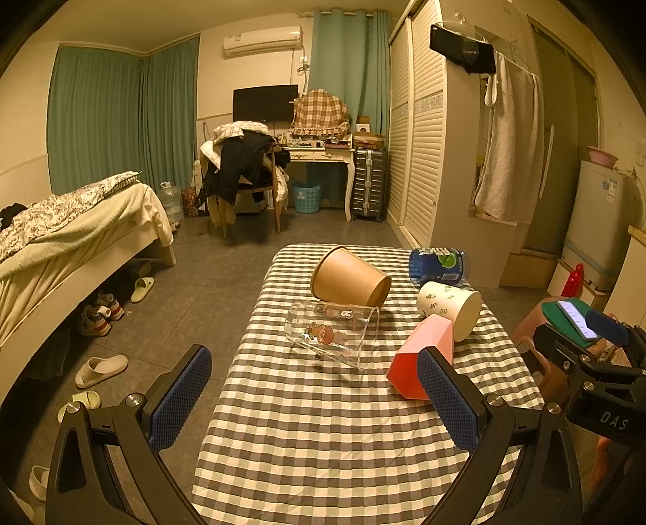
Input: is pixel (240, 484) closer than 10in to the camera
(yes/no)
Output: Yes
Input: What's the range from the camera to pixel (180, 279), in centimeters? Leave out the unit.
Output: 140.0
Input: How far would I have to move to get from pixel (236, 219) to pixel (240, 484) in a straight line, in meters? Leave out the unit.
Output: 2.451
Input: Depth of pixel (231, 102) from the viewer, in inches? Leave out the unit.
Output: 87.7
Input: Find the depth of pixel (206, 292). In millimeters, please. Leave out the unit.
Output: 1303
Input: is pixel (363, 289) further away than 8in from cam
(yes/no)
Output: Yes
